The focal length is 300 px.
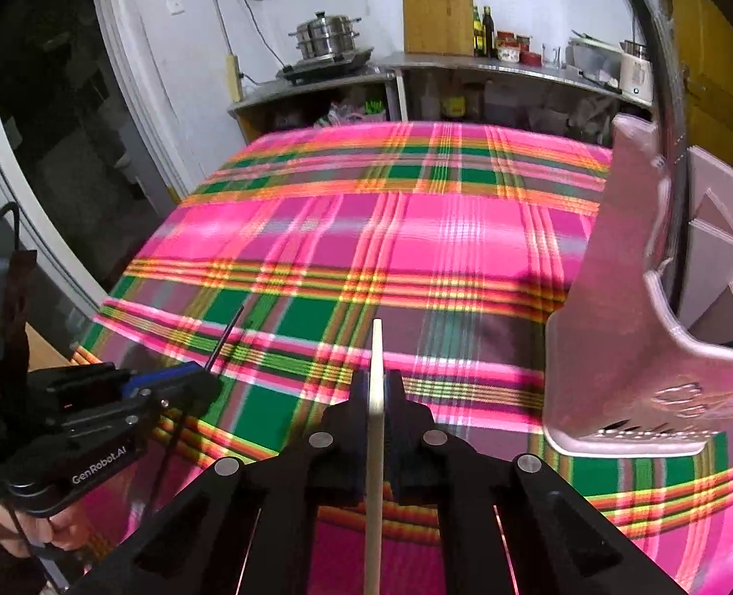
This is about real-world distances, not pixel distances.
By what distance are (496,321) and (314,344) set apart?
0.121 metres

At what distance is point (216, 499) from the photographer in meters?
0.052

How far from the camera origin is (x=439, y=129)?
40.3 cm

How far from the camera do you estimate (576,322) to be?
133mm

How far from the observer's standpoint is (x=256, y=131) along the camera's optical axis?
1233 mm

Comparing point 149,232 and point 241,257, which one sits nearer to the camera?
point 241,257

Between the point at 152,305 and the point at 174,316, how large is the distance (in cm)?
4.7

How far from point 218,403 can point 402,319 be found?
0.139 meters

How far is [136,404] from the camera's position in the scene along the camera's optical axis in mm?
112

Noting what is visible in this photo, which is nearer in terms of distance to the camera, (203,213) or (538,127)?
(203,213)

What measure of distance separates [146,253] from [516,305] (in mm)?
426

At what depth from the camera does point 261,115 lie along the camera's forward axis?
1.201 meters

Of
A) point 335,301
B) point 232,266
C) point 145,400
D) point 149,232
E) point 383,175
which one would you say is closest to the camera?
point 145,400

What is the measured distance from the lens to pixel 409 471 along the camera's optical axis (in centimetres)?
6.9

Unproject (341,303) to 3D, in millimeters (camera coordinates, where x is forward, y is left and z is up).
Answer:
(216, 18, -5)

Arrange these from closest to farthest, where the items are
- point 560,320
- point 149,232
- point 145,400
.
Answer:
point 145,400
point 560,320
point 149,232

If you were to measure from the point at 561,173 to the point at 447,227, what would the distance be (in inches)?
7.62

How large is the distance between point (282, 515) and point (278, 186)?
1.198 ft

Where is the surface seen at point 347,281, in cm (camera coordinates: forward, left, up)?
(22.8, 1.4, 1.2)

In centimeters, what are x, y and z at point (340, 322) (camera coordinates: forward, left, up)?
(20.6, 1.8, -1.7)

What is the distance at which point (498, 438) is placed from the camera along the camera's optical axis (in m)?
0.139

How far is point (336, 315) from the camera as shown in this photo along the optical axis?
8.29 inches

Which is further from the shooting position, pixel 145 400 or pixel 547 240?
pixel 547 240
